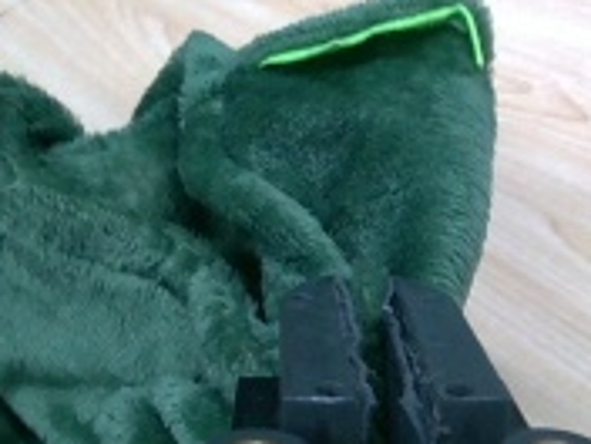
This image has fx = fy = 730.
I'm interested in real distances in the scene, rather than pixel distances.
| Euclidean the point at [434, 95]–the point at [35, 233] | 85 mm. |
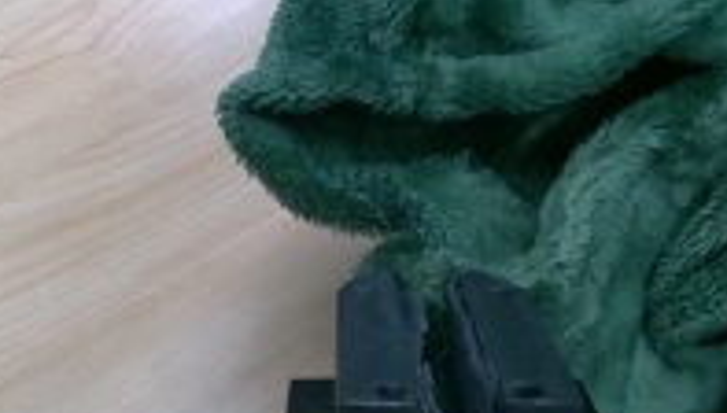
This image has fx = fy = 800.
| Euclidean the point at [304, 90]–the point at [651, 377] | 80 mm. |
